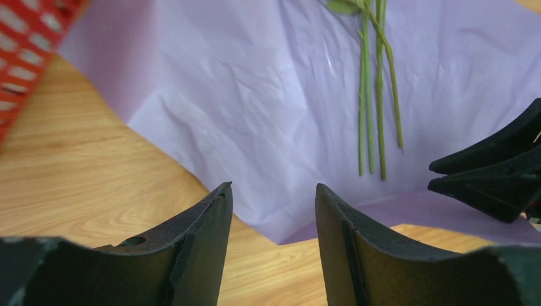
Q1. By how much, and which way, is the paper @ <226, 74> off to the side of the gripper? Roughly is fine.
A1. left 5 centimetres

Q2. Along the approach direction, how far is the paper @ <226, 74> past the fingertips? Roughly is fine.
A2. 17 centimetres

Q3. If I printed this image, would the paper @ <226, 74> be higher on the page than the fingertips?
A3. yes

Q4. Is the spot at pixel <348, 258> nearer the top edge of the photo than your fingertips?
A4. no

